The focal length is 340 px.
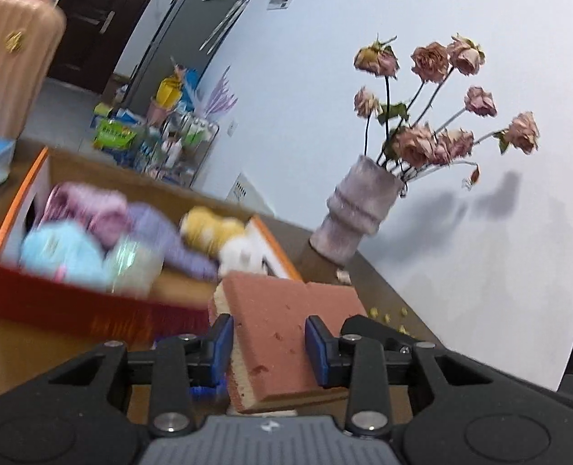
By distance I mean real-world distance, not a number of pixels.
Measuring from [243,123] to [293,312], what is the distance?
1.831 m

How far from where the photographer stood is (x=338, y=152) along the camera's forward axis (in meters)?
1.200

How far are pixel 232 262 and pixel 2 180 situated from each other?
34.1 cm

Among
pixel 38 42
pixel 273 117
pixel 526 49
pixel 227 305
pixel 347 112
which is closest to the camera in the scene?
pixel 227 305

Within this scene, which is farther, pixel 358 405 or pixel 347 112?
pixel 347 112

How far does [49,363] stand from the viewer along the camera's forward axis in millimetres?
206

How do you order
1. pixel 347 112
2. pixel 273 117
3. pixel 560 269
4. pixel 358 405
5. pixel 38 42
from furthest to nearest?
pixel 273 117, pixel 347 112, pixel 560 269, pixel 38 42, pixel 358 405

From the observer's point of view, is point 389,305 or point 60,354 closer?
point 60,354

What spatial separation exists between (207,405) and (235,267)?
0.627 feet

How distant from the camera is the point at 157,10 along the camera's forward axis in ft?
11.673

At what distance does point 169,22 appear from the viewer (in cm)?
238.7

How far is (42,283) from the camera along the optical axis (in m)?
0.196

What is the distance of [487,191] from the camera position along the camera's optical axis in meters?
0.721

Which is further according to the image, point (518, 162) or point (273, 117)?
point (273, 117)

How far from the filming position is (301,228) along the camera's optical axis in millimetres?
867

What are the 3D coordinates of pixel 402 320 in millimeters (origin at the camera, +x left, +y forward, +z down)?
(-260, 707, 194)

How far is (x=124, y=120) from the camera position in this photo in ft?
8.388

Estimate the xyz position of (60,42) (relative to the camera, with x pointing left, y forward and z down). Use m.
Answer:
(2.904, 3.157, -2.507)

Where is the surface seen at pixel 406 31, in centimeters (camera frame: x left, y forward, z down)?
(-45.1, 103.8, -74.6)

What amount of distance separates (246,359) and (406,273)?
0.801 meters

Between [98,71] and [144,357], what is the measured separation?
15.924 ft

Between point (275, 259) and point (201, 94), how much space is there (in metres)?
2.547

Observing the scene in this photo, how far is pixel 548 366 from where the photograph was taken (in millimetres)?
508
